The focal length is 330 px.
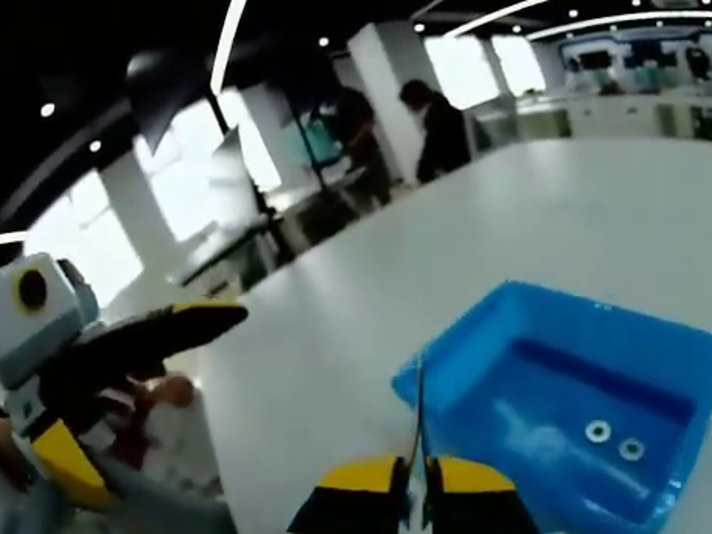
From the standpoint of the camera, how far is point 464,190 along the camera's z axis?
70.5cm

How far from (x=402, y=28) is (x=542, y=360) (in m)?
4.193

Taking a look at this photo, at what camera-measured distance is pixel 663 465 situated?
8.9 centimetres

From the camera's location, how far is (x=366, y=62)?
347.8 centimetres

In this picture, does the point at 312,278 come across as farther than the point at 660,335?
Yes

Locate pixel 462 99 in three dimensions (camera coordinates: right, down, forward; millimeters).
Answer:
(1457, -2524, 4205)

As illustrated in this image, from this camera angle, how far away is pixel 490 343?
0.730 feet

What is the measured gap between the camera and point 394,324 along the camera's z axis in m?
0.344

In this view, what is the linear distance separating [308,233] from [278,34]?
242.5 centimetres

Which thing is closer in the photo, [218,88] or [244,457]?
[244,457]

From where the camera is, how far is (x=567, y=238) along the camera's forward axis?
1.122 ft

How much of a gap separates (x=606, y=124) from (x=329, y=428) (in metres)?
2.621

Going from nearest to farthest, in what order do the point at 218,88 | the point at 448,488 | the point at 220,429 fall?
the point at 448,488
the point at 220,429
the point at 218,88

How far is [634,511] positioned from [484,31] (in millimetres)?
6058

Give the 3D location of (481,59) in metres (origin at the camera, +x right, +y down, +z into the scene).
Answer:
(1.814, -3.412, 4.211)

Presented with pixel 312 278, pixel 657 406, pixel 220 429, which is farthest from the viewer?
pixel 312 278

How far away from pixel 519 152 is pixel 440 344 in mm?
931

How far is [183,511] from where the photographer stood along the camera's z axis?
0.578 feet

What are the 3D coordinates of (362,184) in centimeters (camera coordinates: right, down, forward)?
(3.2, -58.7, 228.0)

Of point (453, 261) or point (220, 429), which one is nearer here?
point (220, 429)

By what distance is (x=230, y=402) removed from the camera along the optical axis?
34.8 centimetres

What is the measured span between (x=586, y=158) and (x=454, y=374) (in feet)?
2.344

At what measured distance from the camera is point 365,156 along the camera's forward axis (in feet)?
7.440
